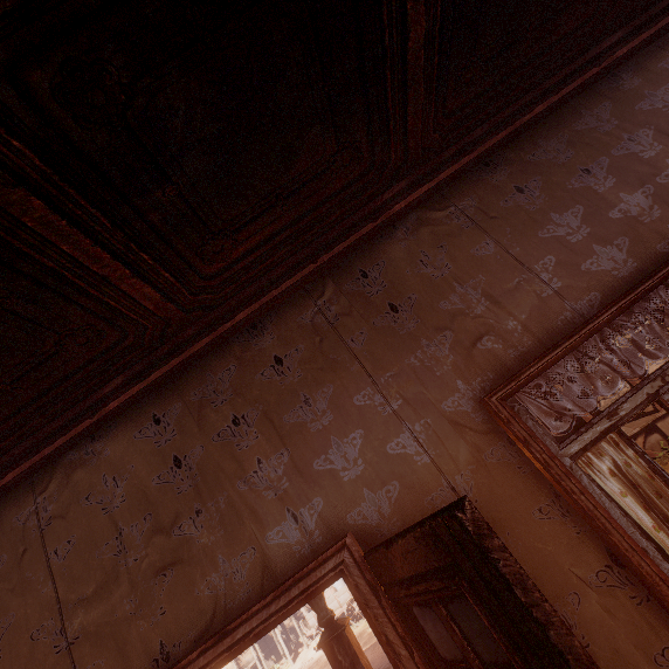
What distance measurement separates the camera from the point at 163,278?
211 cm

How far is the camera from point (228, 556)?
2048 millimetres

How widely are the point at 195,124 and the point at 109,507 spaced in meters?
2.22

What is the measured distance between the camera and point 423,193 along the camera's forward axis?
2.62 meters

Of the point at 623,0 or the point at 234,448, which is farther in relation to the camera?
the point at 623,0

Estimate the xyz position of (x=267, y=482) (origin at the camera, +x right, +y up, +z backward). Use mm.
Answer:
(-391, -857, -2160)

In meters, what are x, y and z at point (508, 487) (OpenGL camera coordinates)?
(0.89, -0.78, -1.93)

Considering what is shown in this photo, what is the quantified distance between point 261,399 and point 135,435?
2.89 ft

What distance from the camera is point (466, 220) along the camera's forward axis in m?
2.57

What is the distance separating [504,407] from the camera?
1996mm

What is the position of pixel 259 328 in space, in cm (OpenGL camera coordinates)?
(-52, 5, -255)

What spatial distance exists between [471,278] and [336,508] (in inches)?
63.3

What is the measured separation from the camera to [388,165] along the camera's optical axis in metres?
2.49

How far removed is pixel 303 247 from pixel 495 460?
5.83 ft

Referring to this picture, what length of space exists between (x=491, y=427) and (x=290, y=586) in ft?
4.35

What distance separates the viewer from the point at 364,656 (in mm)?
4013

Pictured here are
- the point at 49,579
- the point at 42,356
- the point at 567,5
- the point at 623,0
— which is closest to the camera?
the point at 42,356

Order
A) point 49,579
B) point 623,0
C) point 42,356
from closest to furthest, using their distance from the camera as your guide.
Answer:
point 42,356 < point 49,579 < point 623,0

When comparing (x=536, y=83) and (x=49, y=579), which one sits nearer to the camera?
(x=49, y=579)

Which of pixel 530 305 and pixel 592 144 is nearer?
pixel 530 305

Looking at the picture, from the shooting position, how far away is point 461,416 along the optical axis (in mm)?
2101

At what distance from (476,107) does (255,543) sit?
3071 millimetres

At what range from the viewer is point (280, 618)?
1.81 meters
